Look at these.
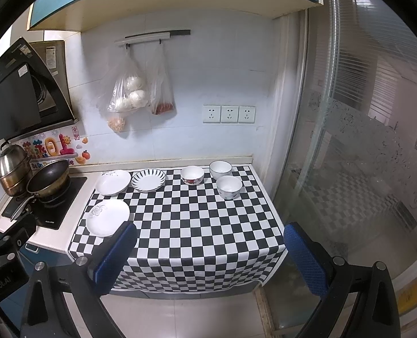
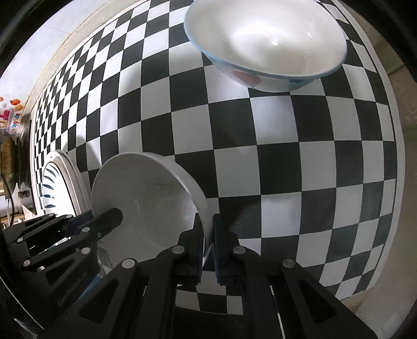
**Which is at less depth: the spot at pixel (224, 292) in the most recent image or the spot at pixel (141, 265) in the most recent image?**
spot at pixel (141, 265) in the most recent image

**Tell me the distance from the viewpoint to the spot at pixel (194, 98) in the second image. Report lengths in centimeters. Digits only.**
14.9

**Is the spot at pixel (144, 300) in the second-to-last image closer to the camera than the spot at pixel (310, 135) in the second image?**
no

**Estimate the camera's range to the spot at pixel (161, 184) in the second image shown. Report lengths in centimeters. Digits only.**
15.8

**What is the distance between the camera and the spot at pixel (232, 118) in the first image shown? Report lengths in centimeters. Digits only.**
88.0

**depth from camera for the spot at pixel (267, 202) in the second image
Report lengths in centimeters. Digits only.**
14.3

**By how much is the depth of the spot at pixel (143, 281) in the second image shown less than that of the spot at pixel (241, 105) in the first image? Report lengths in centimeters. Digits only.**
78.3

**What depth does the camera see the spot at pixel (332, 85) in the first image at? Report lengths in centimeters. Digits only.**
44.7

